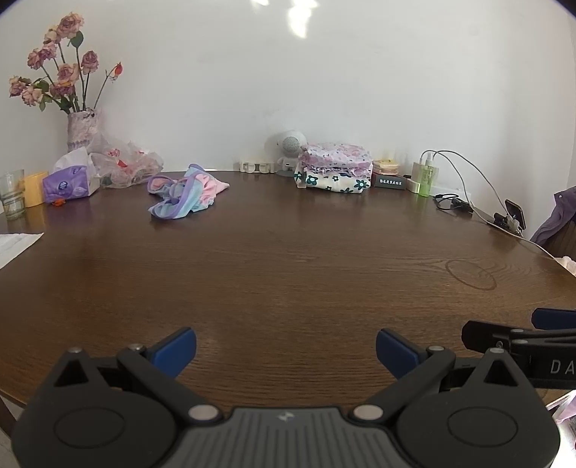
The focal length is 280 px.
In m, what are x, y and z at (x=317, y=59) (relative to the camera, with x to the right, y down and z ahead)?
(0.087, -0.522, 0.711)

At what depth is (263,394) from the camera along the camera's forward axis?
0.145 metres

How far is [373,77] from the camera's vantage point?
0.728m

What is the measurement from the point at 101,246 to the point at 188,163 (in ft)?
1.862

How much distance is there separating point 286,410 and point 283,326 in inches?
5.97

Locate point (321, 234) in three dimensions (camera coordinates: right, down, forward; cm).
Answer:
(4.6, 0.1, 38.4)

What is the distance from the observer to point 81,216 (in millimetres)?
417

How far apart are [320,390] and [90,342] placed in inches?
6.77

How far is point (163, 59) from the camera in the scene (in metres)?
0.687

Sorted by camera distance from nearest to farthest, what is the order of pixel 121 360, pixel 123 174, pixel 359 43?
pixel 121 360 → pixel 123 174 → pixel 359 43

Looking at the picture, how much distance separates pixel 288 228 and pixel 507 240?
46.2cm

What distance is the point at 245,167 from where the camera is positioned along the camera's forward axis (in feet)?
2.635

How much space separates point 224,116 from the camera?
2.539ft

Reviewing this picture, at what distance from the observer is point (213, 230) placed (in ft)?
1.228

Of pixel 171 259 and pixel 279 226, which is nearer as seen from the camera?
pixel 171 259

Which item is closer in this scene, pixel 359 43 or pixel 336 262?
pixel 336 262

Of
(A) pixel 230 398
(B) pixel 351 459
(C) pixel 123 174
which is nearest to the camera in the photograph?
(B) pixel 351 459

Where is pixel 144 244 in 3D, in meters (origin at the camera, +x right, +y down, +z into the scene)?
(-0.181, 0.010, 0.322)

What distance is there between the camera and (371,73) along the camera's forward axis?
2.372 ft

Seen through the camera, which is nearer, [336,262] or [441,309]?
[441,309]

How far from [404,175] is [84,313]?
88.3 cm

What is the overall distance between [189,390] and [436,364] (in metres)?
0.077

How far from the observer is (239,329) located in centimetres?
19.8
